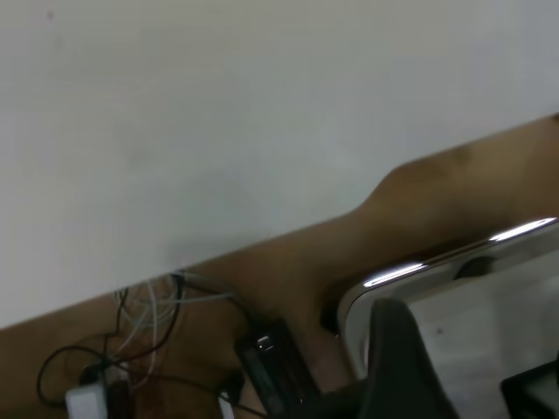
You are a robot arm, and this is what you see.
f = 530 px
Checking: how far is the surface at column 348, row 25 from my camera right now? 453mm
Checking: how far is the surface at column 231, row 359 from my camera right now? 1316mm
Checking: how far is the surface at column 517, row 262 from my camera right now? 765mm
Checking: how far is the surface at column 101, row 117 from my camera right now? 444mm
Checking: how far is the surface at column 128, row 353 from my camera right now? 1307mm
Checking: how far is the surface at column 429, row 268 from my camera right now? 951mm
